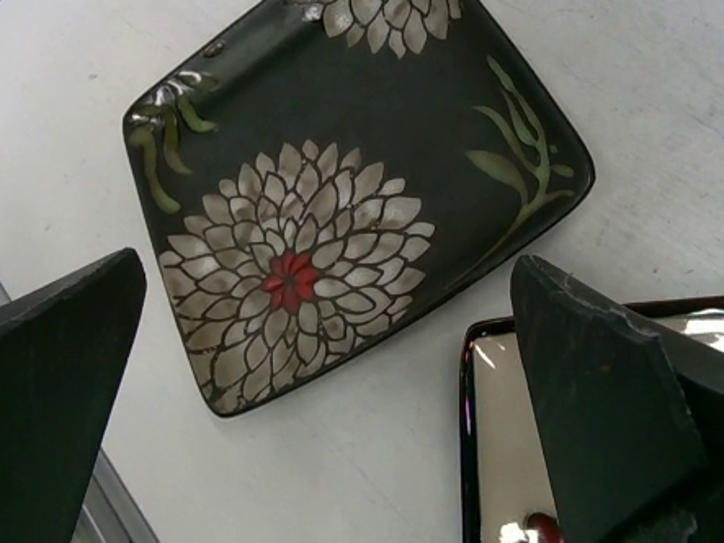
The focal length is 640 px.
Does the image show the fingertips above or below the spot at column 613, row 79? below
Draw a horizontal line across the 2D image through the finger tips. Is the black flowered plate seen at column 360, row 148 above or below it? above
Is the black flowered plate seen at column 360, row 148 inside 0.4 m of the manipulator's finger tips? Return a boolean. true
